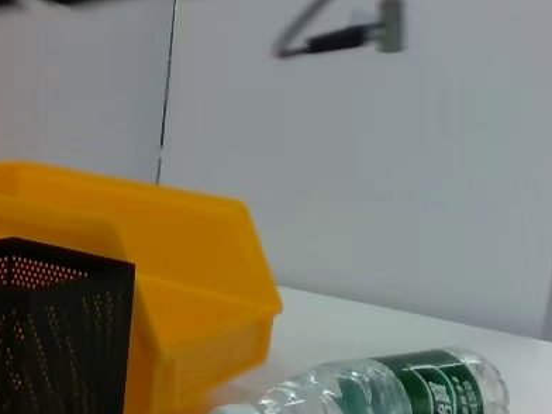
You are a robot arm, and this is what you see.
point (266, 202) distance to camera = 872 millimetres.
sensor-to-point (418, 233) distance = 827 millimetres.
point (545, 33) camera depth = 782 millimetres.
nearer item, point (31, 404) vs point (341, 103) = Point (31, 404).
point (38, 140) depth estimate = 718 millimetres.
